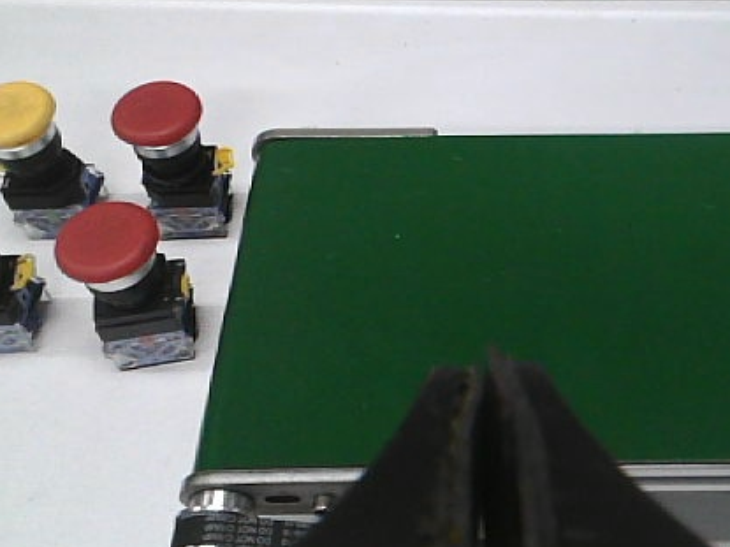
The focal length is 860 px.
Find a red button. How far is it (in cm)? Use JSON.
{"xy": [157, 113], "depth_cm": 37.2}
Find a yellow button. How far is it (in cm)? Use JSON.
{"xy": [9, 116], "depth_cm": 37.0}
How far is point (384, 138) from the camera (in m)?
0.372
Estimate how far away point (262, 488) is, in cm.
27.7
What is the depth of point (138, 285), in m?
0.339
